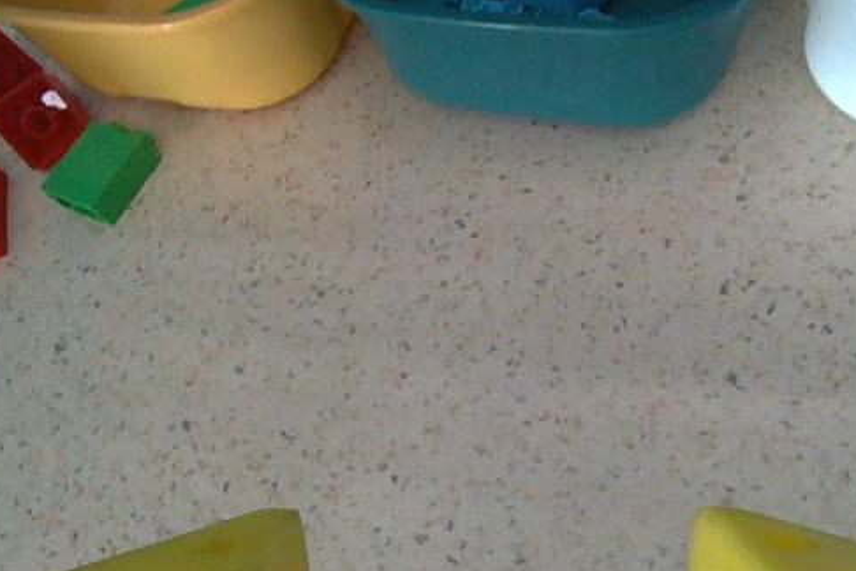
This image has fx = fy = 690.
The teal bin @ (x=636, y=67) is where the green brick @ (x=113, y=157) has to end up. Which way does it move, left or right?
Right.
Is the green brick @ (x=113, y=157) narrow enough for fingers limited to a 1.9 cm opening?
Nope.
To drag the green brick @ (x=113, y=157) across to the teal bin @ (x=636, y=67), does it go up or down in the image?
Up.
